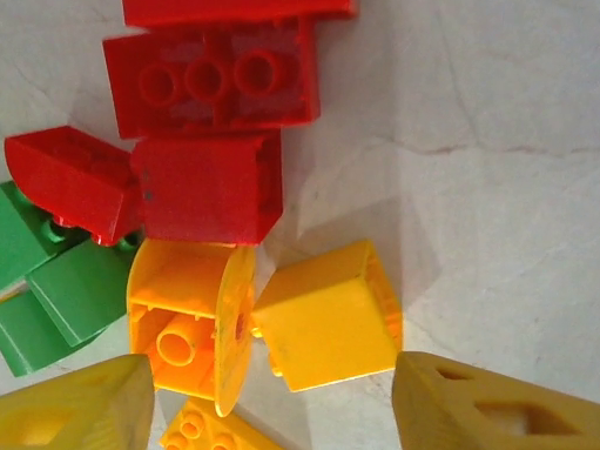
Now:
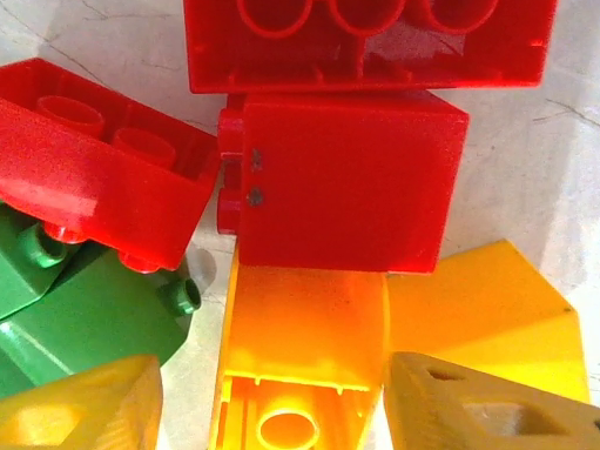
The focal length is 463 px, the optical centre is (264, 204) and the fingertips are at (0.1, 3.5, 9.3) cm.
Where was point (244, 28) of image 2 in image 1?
[146, 101]
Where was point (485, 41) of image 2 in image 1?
[283, 100]
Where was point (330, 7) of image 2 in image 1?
[185, 87]
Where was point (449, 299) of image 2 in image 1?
[305, 275]
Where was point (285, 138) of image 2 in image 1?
[159, 161]
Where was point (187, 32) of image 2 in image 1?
[116, 106]
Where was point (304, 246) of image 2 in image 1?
[177, 225]
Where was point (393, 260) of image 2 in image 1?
[228, 234]
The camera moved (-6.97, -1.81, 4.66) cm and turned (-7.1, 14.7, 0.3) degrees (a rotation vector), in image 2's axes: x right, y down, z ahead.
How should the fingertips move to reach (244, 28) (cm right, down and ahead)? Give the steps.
Match in image 1: (146, 101)
Lens distortion: small
With the camera's turn undone = (146, 101) rotated by (7.1, -14.7, -0.3) degrees = (-1, 24)
Parallax in x = -1 - 244 = -245 px
Pixels from centre = -1 - 264 = -265 px
Depth = (focal length * move right - pixels from centre * move ahead) / parallax = (463 * (-6.97) - (-265) * 4.66) / (-245) = (-3227.11 - (-1234.9)) / (-245) = -1992.21 / (-245) = 8.1 cm
Right of the camera = (x - centre x) * depth / focal length = (244 - 264) * 8.1 / 463 = -0.3 cm
Down from the camera = (y - centre y) * depth / focal length = (28 - 204) * 8.1 / 463 = -3.1 cm
From the fingertips = (right, down, depth) - fingertips = (-0.3, -3.1, 8.1) - (0.1, 3.5, 9.3) = (-0.4, -6.6, -1.2) cm
Between the fingers? no
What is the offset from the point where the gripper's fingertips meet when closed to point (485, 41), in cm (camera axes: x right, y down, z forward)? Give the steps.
Match in image 1: (283, 100)
Lens distortion: small
With the camera's turn undone = (283, 100) rotated by (7.1, -14.7, -0.3) degrees = (160, 34)
Parallax in x = 160 - 485 = -325 px
Pixels from centre = 160 - 264 = -104 px
Depth = (focal length * move right - pixels from centre * move ahead) / parallax = (463 * (-6.97) - (-104) * 4.66) / (-325) = (-3227.11 - (-484.64)) / (-325) = -2742.47 / (-325) = 8.4 cm
Right of the camera = (x - centre x) * depth / focal length = (485 - 264) * 8.4 / 463 = 4.0 cm
Down from the camera = (y - centre y) * depth / focal length = (41 - 204) * 8.4 / 463 = -3.0 cm
From the fingertips = (right, down, depth) - fingertips = (4.0, -3.0, 8.4) - (0.1, 3.5, 9.3) = (3.9, -6.5, -0.9) cm
Between the fingers? no
